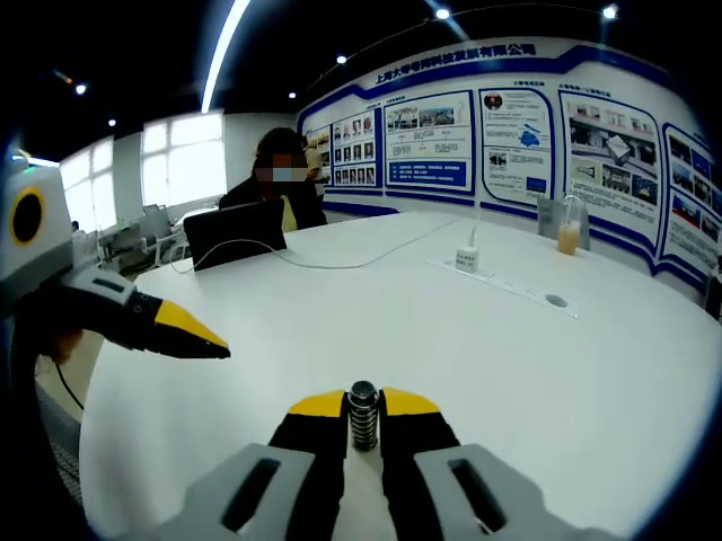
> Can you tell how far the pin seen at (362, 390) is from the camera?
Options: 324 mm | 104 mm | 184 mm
104 mm
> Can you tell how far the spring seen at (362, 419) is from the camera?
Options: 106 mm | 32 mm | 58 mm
106 mm
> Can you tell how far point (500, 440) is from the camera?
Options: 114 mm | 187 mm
114 mm
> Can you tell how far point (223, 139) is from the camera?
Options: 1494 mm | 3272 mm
3272 mm
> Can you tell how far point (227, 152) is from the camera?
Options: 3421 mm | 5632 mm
3421 mm
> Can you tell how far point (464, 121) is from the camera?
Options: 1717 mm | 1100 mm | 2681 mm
1717 mm
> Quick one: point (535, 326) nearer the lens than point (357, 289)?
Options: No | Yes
Yes
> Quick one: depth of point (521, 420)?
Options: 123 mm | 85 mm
123 mm
